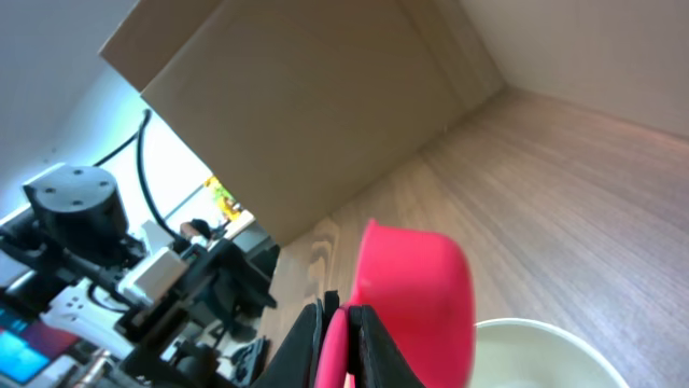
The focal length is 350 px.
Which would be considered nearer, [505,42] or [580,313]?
[580,313]

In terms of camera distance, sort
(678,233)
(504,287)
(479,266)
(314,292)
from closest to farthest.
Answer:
(678,233), (504,287), (479,266), (314,292)

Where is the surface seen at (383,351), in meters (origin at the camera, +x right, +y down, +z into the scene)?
(0.008, 0.031, 0.067)

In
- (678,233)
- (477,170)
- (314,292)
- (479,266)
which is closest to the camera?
(678,233)

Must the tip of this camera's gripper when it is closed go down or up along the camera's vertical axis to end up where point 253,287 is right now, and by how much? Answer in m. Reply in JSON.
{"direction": "down", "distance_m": 0.061}

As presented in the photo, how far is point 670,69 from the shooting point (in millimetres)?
370

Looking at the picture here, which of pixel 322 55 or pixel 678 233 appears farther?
pixel 322 55

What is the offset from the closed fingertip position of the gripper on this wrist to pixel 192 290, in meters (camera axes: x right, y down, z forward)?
(-0.138, 0.056, 0.229)

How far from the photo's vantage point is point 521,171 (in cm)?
58.4

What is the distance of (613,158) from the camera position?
47.1 centimetres

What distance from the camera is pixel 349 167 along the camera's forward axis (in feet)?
3.21

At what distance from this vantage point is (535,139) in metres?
0.62

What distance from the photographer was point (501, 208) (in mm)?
551

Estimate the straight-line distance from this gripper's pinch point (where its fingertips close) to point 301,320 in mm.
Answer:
18

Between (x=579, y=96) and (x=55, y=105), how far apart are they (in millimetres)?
2810

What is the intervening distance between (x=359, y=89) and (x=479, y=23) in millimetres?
311

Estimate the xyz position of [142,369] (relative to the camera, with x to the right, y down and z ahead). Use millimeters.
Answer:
(-160, 142, 279)

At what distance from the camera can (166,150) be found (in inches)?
100.80

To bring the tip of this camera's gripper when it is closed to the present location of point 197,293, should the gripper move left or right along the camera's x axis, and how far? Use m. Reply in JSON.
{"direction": "left", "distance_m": 0.138}

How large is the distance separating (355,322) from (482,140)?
29.38 inches

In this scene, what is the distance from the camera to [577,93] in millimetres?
583

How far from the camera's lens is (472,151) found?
74.5 centimetres

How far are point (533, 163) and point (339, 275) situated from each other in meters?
0.42

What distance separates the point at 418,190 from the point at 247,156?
0.49m

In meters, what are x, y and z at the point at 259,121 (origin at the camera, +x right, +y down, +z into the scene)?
(-0.218, -0.193, 0.940)

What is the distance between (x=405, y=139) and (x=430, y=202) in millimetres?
284

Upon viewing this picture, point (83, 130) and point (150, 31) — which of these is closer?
point (150, 31)
